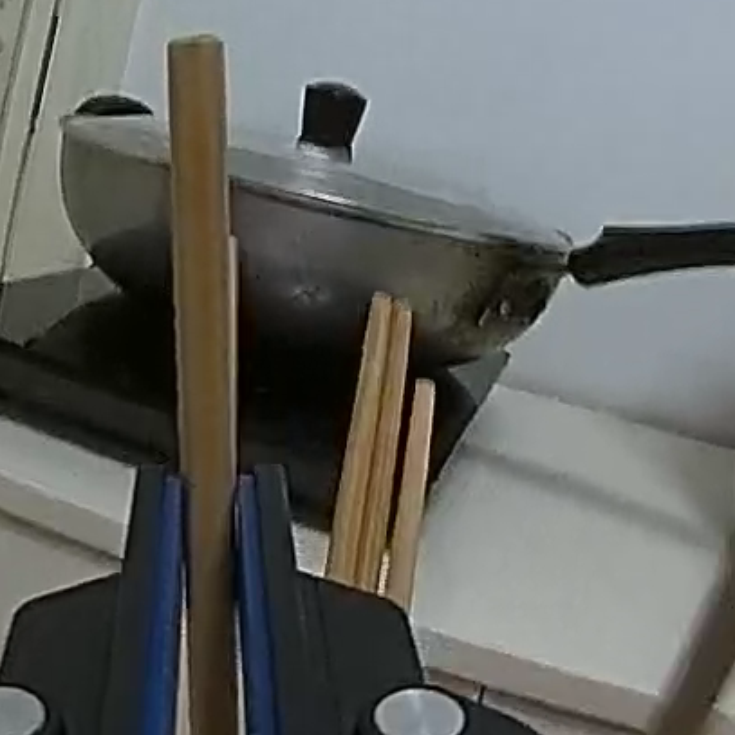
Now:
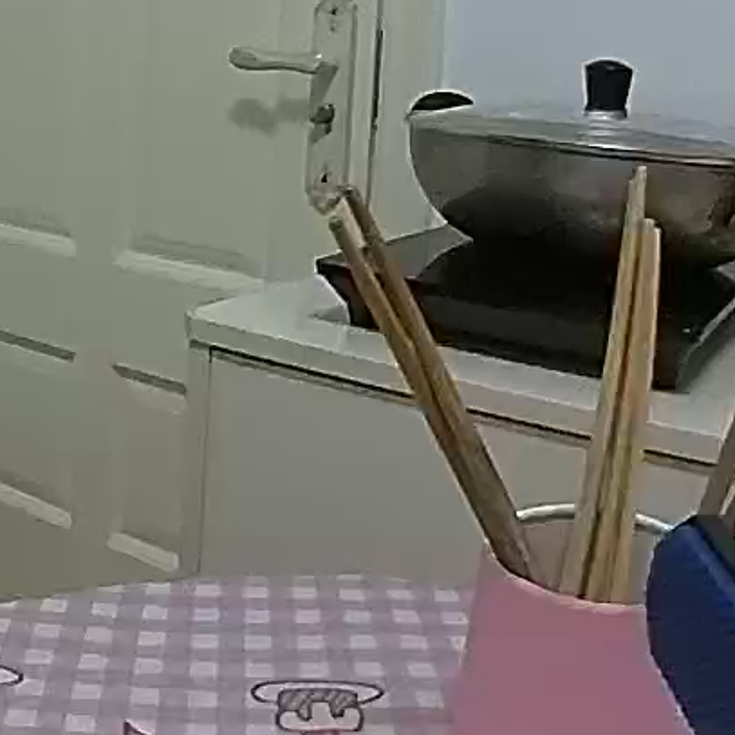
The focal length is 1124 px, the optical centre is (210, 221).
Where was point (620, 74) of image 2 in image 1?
[348, 104]
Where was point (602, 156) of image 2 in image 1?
[312, 208]
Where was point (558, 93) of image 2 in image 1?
[267, 117]
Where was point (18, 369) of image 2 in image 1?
out of view
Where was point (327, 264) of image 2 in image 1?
out of view
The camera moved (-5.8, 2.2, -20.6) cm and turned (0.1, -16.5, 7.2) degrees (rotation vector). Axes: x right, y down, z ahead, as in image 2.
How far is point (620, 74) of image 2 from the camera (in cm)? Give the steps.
Match in image 1: (348, 104)
Lens distortion: too large to triangulate
Depth by eye ≈ 82.3 cm
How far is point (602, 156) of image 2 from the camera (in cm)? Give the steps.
Match in image 1: (312, 208)
Lens distortion: too large to triangulate
Depth by eye ≈ 70.8 cm
